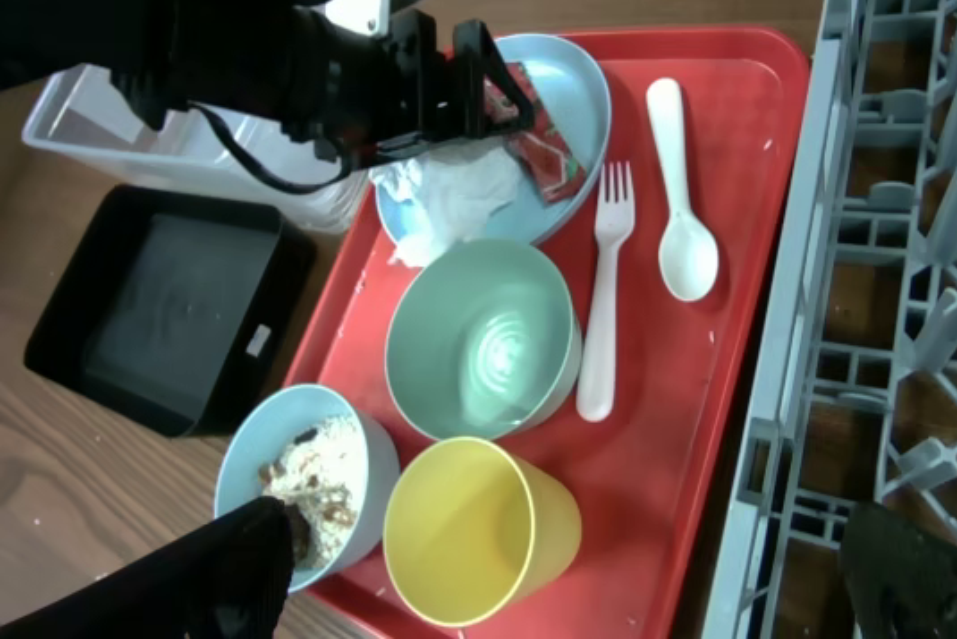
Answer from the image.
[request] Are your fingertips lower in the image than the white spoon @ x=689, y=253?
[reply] yes
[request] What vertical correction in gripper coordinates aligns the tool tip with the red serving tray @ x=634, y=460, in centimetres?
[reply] down: 13.2
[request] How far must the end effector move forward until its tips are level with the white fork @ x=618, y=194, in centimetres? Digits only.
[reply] 29.5
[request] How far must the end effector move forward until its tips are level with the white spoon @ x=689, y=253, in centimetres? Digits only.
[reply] 24.7
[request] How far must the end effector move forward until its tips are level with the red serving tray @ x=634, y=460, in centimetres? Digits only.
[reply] 18.2
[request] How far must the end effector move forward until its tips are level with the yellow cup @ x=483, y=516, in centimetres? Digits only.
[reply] 16.5
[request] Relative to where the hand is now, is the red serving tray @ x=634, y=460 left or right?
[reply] right
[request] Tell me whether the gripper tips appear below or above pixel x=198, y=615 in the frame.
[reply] above
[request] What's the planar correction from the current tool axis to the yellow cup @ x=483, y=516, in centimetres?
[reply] left: 4.6, down: 15.6
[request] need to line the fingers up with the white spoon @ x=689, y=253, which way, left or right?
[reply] right
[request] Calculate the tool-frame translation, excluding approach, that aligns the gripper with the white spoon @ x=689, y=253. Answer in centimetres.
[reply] right: 6.9, down: 3.5
